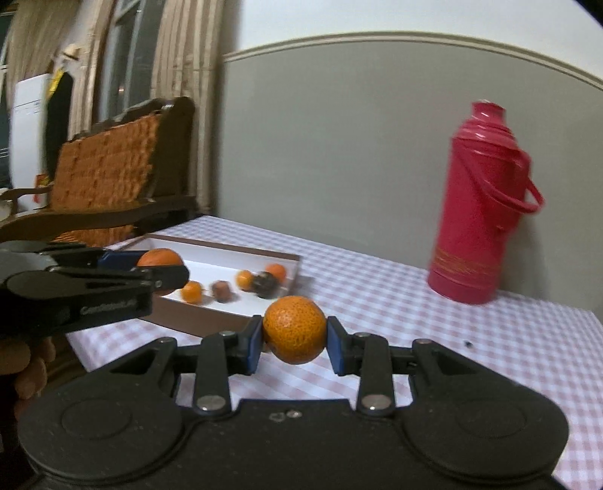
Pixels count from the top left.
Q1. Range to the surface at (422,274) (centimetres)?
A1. 55.6 centimetres.

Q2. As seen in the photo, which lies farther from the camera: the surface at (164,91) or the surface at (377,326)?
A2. It's the surface at (164,91).

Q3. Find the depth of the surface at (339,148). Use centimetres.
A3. Roughly 66.0 centimetres from the viewpoint.

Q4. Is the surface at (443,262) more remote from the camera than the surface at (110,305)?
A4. Yes

